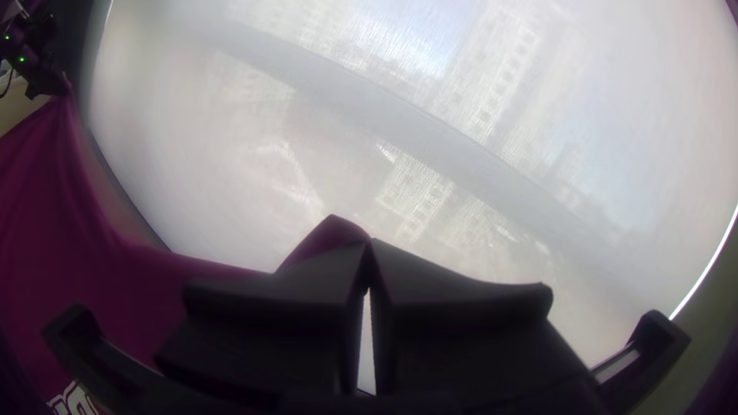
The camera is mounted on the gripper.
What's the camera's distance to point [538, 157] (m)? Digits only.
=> 0.27
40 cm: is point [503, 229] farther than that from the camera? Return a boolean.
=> False
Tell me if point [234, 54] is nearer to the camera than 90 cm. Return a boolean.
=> True
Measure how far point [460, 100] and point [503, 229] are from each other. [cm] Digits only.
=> 17
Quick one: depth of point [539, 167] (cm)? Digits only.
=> 27
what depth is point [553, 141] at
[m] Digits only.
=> 0.26
